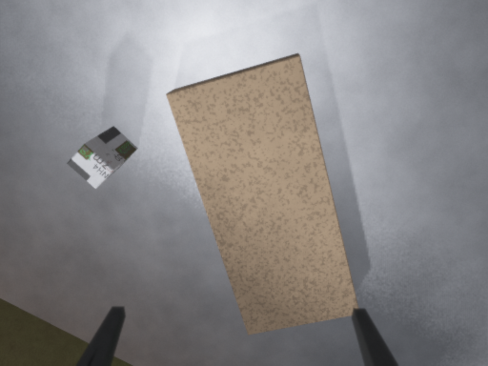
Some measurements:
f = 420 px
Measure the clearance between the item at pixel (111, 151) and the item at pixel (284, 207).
0.041 meters.

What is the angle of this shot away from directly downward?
20°.

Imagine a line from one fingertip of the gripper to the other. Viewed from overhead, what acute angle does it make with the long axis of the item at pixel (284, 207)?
73°.

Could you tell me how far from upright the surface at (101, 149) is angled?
0°.

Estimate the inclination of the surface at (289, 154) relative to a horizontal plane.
0°.

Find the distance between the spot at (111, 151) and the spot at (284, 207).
0.127 meters.

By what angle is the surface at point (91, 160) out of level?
1°.

